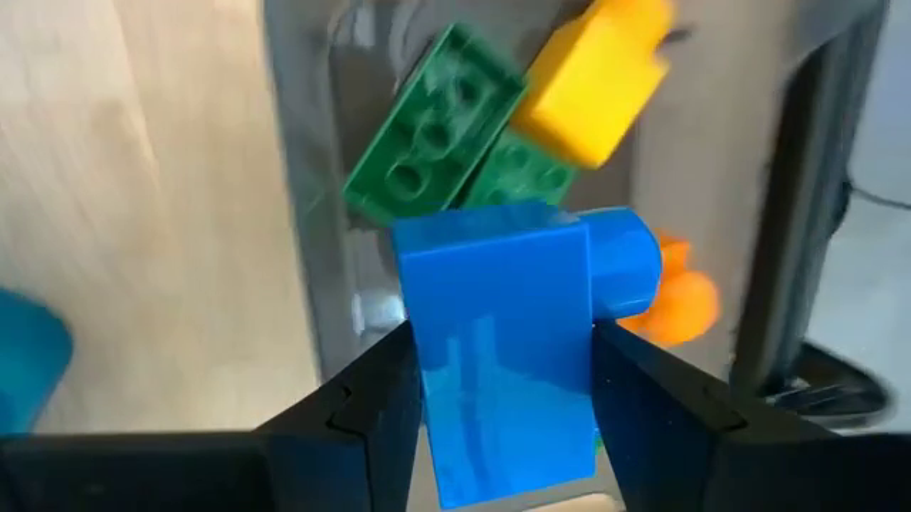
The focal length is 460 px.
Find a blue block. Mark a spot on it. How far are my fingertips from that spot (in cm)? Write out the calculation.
Where the fingertips would meet: at (502, 336), depth ≈ 10.9 cm
Blue block: at (491, 258), depth ≈ 8.4 cm
Forward = object depth - fingertip depth = 8.4 - 10.9 = -2.5 cm
Right of the fingertips ≈ -0.4 cm
Down from the fingertips ≈ -1.9 cm
Total distance = √(forward² + right² + down²) = √((-2.5)² + (-0.4)² + (-1.9)²) = 3.2 cm
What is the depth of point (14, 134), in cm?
14.1
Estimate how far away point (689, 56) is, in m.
0.185
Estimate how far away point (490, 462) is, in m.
0.100
